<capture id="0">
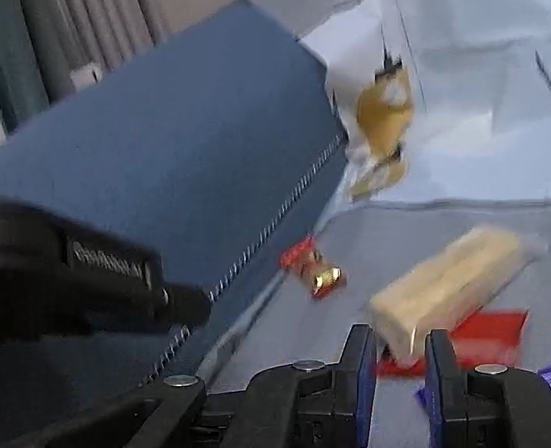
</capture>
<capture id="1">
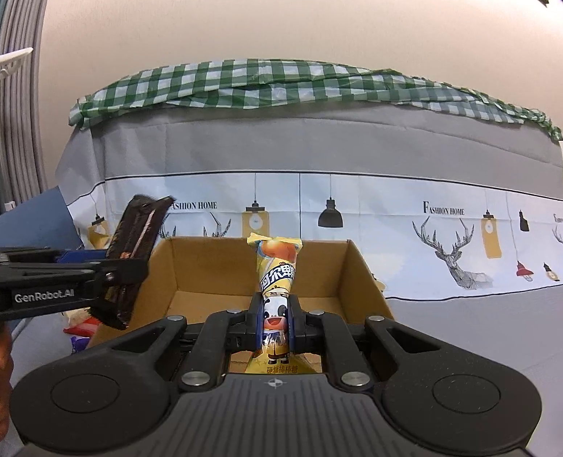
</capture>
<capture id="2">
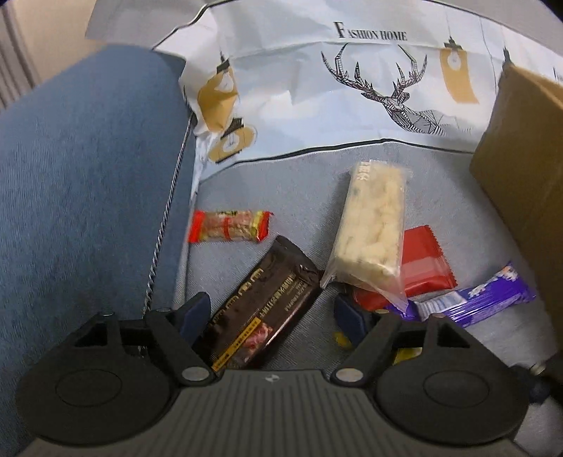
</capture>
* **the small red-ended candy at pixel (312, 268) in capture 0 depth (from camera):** 435 millimetres
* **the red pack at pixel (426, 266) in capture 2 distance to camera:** 156 millimetres
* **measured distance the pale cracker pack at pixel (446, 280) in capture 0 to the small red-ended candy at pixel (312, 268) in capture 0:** 124 millimetres
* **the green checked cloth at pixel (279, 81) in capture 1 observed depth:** 560 millimetres
